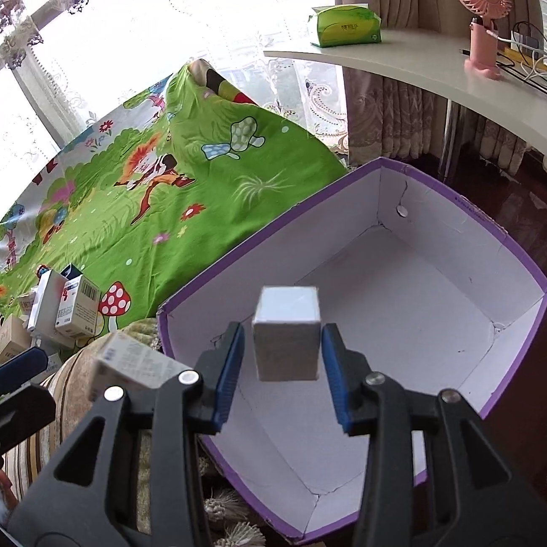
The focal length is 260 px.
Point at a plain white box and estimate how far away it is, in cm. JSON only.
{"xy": [286, 336], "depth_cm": 11.0}
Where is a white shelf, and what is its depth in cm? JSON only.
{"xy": [426, 63], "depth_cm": 24.7}
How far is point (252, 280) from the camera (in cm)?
27.7
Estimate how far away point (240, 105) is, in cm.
31.9
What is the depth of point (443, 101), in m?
0.757
